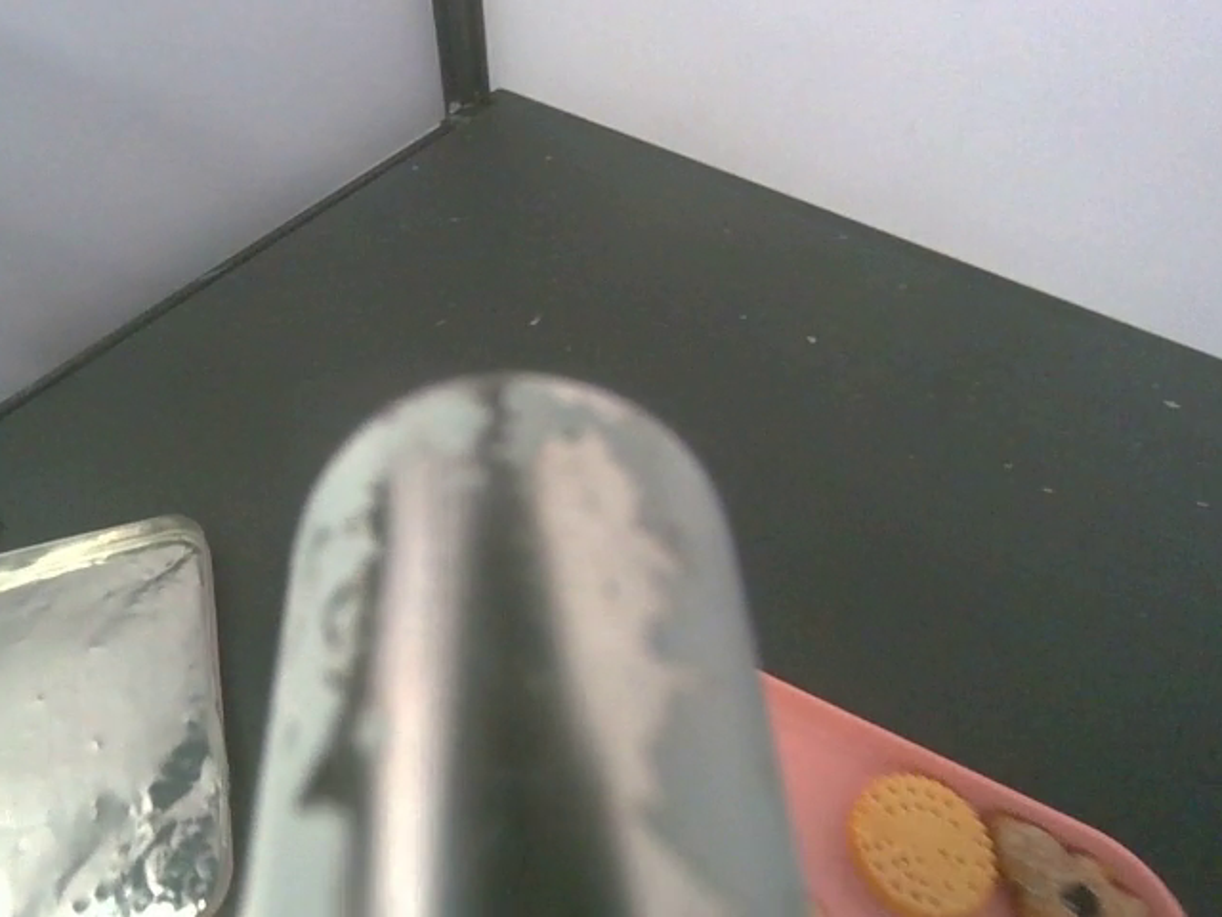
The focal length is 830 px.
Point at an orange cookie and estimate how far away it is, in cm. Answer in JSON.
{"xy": [917, 831], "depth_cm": 28.0}
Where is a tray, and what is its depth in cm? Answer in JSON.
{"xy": [6, 679], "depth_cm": 35.5}
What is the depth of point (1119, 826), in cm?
28.8
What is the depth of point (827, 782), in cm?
30.2
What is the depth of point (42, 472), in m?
0.435
